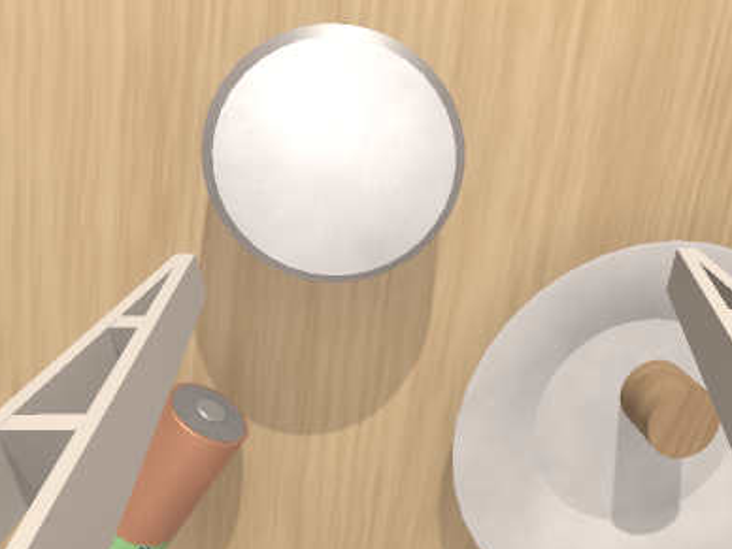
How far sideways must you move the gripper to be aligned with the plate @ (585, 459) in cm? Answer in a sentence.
In the left-right direction, the plate is displaced from the claw by 6.7 cm right.

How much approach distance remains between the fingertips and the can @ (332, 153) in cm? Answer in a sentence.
Depth-wise, along the approach, the can @ (332, 153) lies in front of the fingers by 8.9 cm.

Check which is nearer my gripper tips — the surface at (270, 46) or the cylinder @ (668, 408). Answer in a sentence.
The hand is nearer to either the surface at (270, 46) or the cylinder @ (668, 408), and that one is the surface at (270, 46).

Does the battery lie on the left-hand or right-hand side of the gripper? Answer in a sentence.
Relative to the gripper, the battery is on the left.

